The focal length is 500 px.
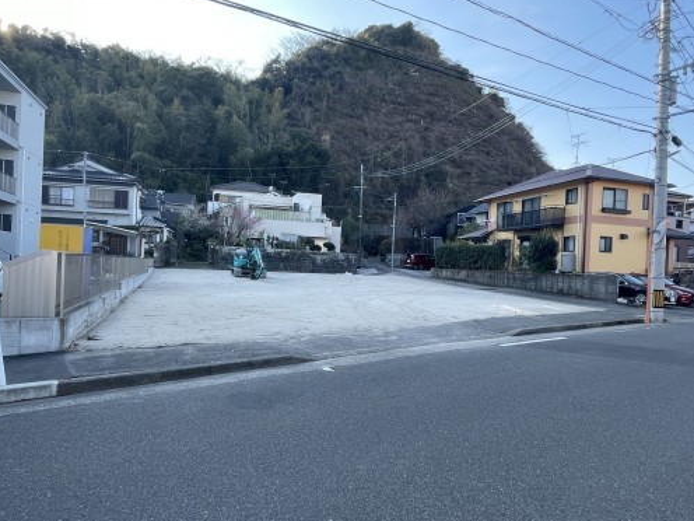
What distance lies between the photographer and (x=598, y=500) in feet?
10.2

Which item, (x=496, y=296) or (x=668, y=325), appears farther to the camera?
(x=496, y=296)

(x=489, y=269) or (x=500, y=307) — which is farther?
(x=489, y=269)

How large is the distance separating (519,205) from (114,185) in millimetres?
30571

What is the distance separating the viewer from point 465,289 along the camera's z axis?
26.1 meters

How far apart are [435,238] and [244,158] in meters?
24.8

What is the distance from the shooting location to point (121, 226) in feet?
127

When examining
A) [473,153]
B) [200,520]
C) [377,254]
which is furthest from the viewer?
[473,153]

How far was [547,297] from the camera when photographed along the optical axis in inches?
915

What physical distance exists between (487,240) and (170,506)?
40.3m

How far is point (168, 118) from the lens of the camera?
56.2m

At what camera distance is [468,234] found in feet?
147

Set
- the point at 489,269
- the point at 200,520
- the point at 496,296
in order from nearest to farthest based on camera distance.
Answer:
the point at 200,520 → the point at 496,296 → the point at 489,269

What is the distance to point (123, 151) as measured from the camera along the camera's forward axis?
54361mm

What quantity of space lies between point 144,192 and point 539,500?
162 feet

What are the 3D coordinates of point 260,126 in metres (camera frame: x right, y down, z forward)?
(-11.51, -17.85, 67.00)

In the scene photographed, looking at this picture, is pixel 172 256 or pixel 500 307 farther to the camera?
pixel 172 256

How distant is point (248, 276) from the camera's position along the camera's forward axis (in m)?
27.1

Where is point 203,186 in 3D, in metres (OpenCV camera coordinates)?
(-16.43, -8.40, 57.10)

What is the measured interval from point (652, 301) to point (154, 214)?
133 ft

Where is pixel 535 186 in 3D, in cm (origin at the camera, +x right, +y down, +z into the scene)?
(1224, -477, 3276)

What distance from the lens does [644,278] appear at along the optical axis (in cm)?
2501

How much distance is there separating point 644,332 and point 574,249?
61.6 ft
